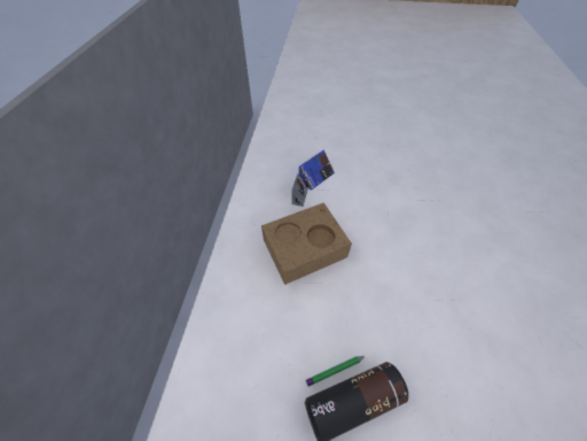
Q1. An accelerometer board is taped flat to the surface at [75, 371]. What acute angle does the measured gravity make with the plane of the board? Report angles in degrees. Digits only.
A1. 0

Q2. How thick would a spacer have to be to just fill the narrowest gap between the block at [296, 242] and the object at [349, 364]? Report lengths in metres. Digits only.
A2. 0.15

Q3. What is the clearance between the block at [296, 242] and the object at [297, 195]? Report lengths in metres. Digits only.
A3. 0.04

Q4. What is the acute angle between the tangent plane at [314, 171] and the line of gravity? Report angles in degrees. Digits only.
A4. 41

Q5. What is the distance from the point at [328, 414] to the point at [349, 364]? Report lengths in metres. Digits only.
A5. 0.09

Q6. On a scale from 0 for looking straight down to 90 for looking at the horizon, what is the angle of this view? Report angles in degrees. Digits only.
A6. 36

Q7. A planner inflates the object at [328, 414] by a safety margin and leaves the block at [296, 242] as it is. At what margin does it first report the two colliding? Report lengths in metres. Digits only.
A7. 0.17

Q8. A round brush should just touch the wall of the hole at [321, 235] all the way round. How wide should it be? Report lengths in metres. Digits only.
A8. 0.05

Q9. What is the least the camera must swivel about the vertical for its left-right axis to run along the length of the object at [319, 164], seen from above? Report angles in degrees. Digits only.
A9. 44

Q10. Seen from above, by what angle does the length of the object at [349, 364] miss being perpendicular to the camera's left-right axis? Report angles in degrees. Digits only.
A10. 68

